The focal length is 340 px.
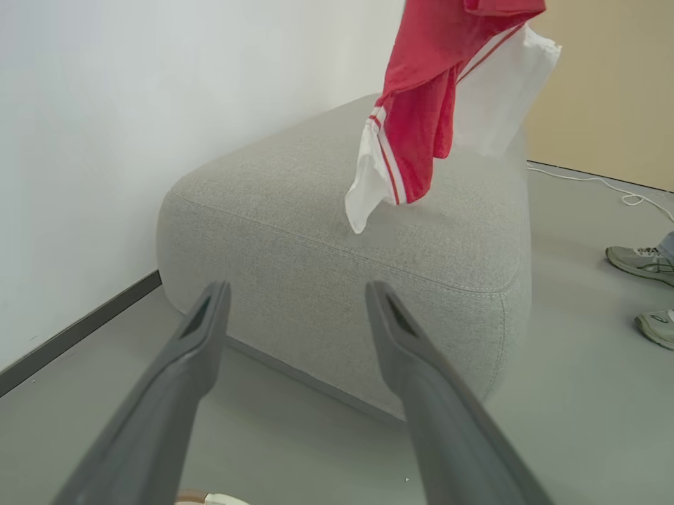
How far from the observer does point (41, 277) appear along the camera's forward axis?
0.56 m

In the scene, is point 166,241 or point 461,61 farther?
point 166,241

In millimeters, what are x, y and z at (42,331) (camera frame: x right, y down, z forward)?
(-566, 151, 588)

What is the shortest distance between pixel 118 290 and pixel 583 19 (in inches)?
86.44

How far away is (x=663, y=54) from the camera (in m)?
1.59

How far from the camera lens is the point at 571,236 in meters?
1.30

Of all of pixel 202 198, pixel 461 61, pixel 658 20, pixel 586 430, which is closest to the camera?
pixel 461 61

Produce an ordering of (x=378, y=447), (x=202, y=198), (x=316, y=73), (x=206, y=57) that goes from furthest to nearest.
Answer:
1. (x=316, y=73)
2. (x=206, y=57)
3. (x=378, y=447)
4. (x=202, y=198)

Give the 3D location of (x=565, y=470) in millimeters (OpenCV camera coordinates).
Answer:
(388, 371, 578)

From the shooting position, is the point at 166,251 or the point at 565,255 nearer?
the point at 166,251

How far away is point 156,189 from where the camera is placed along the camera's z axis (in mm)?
734

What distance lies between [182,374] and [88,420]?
0.67 meters

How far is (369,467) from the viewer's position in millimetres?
542

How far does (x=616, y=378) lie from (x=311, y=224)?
77.2cm

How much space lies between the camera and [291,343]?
509mm

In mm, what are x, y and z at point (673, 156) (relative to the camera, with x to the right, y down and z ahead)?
(1643, -472, 1752)

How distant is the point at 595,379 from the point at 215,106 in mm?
1056

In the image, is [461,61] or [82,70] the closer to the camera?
[461,61]

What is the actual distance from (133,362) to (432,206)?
0.64 meters

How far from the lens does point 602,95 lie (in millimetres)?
1752

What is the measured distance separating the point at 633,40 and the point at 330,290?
6.713 feet

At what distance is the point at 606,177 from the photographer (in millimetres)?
1918

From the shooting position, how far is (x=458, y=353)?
0.41 m
